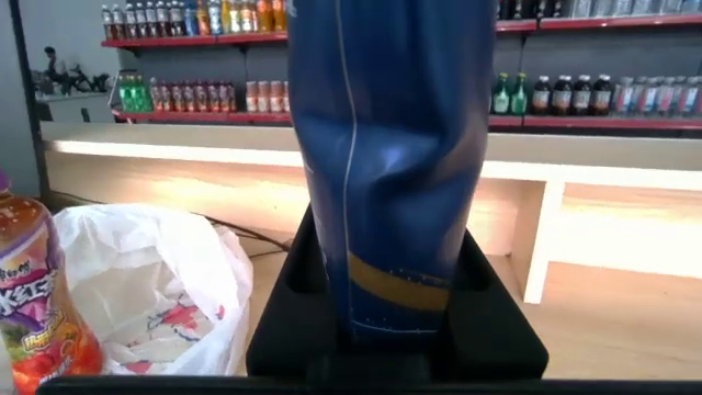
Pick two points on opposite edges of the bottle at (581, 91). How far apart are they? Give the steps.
Actual size ≈ 18.8 cm
Edges: (579, 116), (584, 74)
Size in the image = √((584 − 579)² + (116 − 74)²) = 42 px
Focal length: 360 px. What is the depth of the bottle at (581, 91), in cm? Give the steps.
Distance from the camera = focal length × actual size / size in the image = 360 × 18.8 / 42 = 161.1 cm
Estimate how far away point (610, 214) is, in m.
0.46
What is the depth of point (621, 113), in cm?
149.0
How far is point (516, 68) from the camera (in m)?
1.65
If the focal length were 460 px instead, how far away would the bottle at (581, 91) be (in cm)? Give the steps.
Distance from the camera = focal length × actual size / size in the image = 460 × 18.8 / 42 = 205.9 cm
